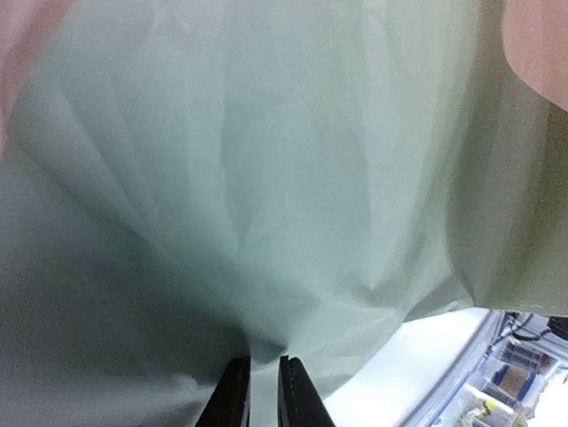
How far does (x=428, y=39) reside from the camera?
0.358 feet

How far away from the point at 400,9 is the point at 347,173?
0.202ft

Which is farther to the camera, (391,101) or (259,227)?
(391,101)

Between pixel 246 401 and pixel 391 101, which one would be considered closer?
pixel 246 401

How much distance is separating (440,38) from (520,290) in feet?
0.438

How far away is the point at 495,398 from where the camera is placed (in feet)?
2.092

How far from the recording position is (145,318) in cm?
6.9

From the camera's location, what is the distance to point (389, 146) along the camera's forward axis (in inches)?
4.26

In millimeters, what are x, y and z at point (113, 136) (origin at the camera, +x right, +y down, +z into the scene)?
(-32, -14, 56)

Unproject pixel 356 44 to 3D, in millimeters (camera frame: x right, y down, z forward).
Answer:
(22, -49, 87)

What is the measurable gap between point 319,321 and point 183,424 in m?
0.057

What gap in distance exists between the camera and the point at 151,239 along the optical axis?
0.216 ft

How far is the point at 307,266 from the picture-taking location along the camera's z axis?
0.316 ft

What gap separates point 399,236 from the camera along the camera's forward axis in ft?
0.412

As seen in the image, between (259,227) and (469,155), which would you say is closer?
(259,227)

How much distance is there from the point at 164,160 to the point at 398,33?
0.290 ft

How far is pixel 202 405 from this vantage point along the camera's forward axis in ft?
0.288

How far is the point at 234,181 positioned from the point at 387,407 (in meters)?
0.227

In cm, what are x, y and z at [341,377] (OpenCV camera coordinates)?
(2.7, 7.7, 14.1)

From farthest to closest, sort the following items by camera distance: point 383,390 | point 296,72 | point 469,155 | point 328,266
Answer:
point 383,390, point 469,155, point 328,266, point 296,72

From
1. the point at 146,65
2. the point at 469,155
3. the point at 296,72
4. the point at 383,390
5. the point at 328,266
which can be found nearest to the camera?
the point at 146,65

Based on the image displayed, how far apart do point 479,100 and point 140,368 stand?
0.587ft

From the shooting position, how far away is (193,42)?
6.0 cm
